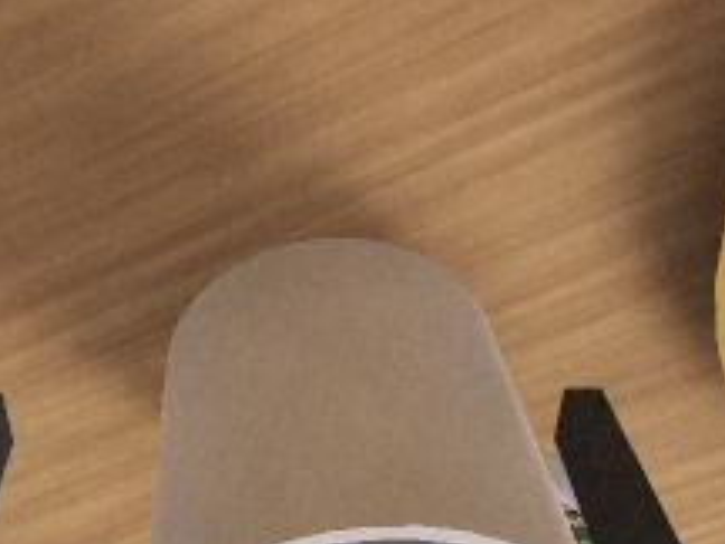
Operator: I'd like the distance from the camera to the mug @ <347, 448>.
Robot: The camera is 5.8 in from the mug @ <347, 448>.
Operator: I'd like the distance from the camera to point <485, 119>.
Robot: The camera is 7.2 in from point <485, 119>.
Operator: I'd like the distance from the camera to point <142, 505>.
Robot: The camera is 9.4 in from point <142, 505>.
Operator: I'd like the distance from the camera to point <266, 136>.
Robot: The camera is 7.0 in from point <266, 136>.
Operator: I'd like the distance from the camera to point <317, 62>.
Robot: The camera is 6.6 in from point <317, 62>.
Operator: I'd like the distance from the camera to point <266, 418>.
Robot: The camera is 6.1 in from point <266, 418>.
